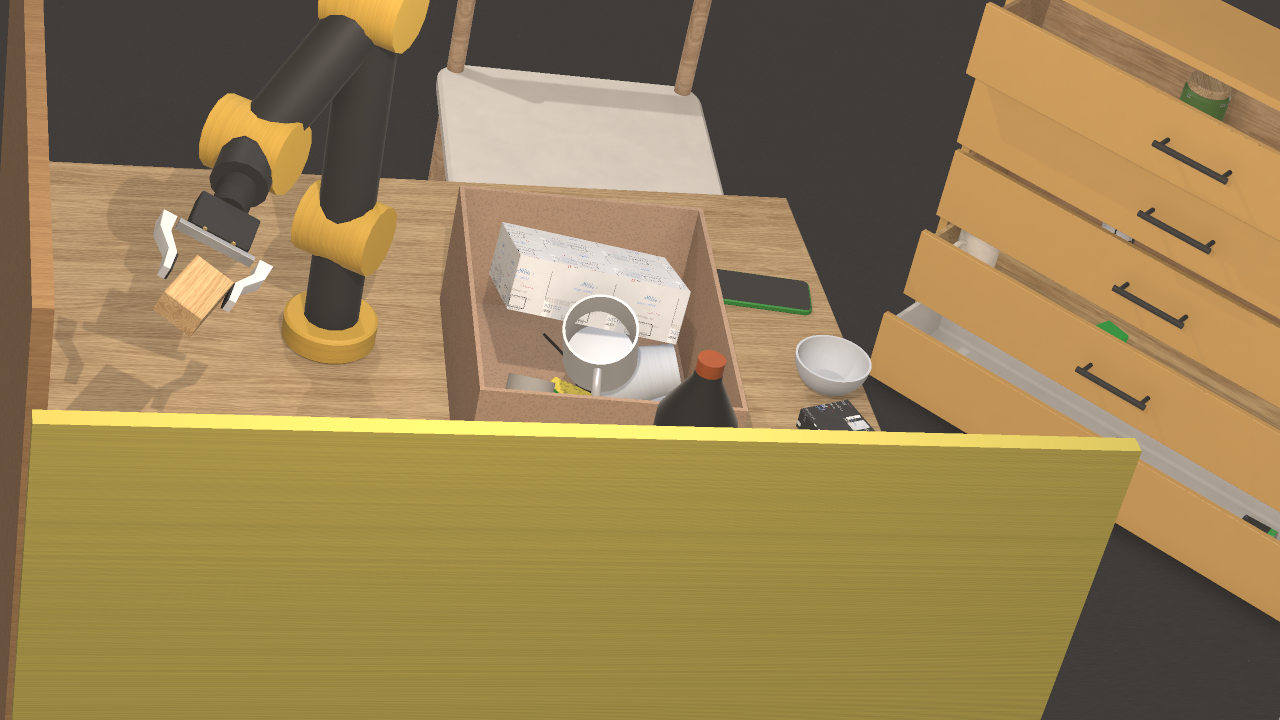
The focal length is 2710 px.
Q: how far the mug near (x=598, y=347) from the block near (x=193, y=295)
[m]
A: 0.54 m.
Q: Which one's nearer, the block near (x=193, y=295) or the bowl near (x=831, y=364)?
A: The block.
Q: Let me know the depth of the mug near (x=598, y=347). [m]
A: 3.12 m.
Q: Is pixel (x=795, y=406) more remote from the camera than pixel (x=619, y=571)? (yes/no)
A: Yes.
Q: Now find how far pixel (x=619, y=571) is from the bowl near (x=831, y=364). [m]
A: 0.85 m.
